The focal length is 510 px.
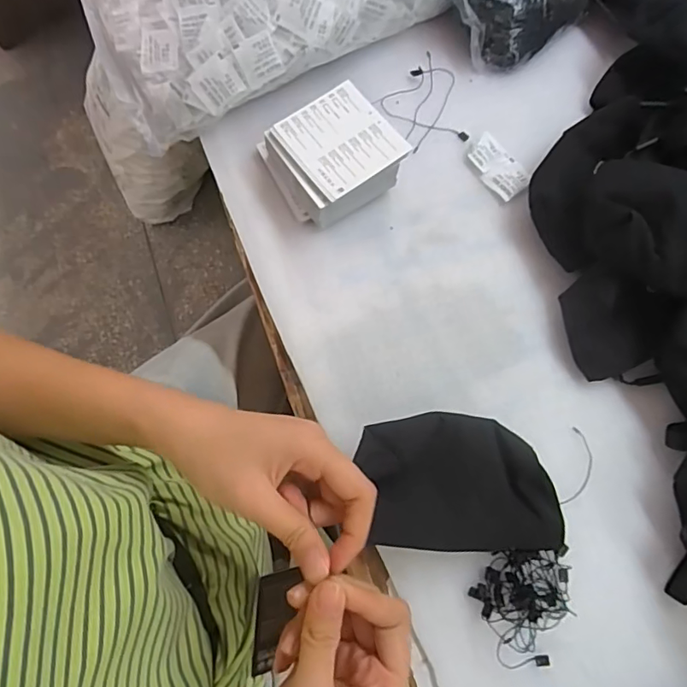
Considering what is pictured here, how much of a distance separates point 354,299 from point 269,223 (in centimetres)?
12.0

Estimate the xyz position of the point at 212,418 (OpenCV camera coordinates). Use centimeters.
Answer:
(-7.0, 4.0, 27.5)

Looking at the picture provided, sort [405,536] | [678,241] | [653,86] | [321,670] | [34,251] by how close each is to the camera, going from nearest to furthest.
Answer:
1. [321,670]
2. [405,536]
3. [678,241]
4. [653,86]
5. [34,251]

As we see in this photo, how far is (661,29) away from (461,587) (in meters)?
0.561

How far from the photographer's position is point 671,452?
44.7 cm

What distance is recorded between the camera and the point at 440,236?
1.667 feet

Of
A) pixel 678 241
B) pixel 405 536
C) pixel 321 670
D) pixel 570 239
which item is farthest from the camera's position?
pixel 570 239

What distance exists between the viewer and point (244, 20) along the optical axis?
19.12 inches

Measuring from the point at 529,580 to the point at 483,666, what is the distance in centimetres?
7.3

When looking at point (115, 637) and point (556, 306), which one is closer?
point (115, 637)

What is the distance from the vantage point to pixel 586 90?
1.809 feet

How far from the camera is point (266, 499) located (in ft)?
0.864

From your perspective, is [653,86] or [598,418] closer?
[598,418]

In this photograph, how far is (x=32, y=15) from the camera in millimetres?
1551

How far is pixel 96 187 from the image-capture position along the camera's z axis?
143.9cm

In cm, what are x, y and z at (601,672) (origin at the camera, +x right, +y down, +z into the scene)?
(19.6, 24.9, 39.0)

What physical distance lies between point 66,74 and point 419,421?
5.338 ft

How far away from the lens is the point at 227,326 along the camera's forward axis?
0.579 metres

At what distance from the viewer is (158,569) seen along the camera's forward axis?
10.87 inches

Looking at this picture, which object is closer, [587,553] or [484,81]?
[587,553]

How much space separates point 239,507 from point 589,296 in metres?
0.358

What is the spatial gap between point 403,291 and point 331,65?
10.80 inches

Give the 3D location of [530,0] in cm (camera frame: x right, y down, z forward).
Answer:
(19.3, -35.4, 53.2)
